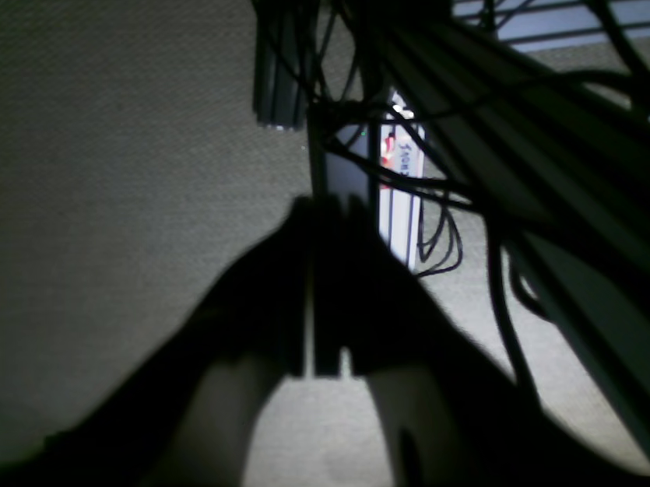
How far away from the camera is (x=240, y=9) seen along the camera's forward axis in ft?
1.73

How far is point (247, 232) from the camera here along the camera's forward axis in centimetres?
71.3

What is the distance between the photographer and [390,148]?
1.862ft

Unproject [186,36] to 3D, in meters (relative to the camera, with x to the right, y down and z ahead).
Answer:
(-0.173, -0.258, 0.541)

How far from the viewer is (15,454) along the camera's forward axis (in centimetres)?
108.5

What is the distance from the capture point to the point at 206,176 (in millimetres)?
651

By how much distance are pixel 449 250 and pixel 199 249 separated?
0.44 meters

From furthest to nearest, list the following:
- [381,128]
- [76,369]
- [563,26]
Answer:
1. [76,369]
2. [381,128]
3. [563,26]

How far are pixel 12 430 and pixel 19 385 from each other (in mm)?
199

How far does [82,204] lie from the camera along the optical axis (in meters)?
0.67

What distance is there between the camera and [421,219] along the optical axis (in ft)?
2.14

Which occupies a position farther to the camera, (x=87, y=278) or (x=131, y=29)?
(x=87, y=278)

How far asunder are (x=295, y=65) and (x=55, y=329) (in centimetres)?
68.9

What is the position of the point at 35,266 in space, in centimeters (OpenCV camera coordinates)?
(-50.3, 4.0, 73.4)

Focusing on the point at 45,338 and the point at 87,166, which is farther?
the point at 45,338

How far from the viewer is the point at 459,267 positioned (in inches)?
31.11

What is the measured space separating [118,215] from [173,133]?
17.6 cm

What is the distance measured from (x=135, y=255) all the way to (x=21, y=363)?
1.361 feet

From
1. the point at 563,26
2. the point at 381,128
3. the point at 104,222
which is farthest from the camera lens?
the point at 104,222

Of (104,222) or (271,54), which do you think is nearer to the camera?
(271,54)

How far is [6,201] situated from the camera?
0.66 m

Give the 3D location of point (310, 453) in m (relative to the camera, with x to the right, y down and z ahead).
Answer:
(-0.039, 0.586, 1.151)

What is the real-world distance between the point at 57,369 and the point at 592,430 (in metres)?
1.38
